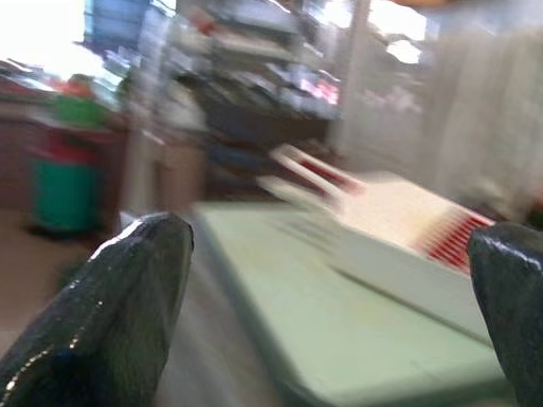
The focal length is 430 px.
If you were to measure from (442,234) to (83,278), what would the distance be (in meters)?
0.348

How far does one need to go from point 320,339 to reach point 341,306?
0.053 metres

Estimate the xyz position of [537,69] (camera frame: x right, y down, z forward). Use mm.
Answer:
(498, -252, 787)

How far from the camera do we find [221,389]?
0.261m

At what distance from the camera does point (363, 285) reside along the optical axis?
1.212ft

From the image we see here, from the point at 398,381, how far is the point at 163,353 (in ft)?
0.688

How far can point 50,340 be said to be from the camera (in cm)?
5.9

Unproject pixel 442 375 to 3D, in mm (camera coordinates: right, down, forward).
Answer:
(107, 108, 260)

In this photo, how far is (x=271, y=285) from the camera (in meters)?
0.353

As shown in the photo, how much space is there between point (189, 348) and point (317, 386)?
10.0cm

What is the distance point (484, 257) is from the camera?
9.0 centimetres

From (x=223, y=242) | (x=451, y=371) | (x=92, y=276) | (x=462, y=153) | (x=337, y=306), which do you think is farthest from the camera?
(x=462, y=153)

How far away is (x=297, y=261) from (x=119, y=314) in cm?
34.5

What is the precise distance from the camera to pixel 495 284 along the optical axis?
8.5 centimetres

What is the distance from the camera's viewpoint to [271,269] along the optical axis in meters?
0.384

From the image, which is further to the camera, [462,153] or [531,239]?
[462,153]

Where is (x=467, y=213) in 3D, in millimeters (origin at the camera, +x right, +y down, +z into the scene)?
(182, 9, 389)

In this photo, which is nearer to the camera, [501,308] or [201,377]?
[501,308]

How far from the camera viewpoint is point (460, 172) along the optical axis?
0.875 metres

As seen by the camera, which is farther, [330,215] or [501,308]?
[330,215]

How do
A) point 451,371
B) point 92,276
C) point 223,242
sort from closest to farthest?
point 92,276, point 451,371, point 223,242

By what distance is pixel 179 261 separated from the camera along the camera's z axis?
91 mm

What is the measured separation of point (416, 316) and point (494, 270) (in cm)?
26.0
